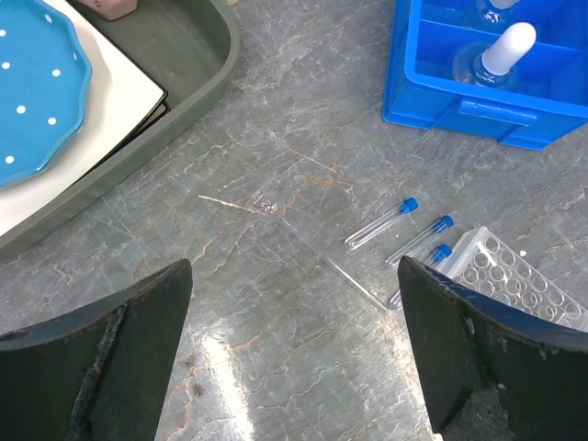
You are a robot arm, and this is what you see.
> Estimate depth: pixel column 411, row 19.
around 13.1 inches
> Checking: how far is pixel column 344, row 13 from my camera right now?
around 17.0 inches
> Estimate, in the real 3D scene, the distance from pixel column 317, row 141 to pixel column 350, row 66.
around 4.1 inches
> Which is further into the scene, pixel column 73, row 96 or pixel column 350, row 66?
pixel column 350, row 66
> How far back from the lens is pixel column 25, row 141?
around 12.4 inches
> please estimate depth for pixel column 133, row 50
around 15.5 inches
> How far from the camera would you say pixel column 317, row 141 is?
around 15.4 inches
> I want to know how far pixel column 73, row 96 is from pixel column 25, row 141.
around 2.2 inches
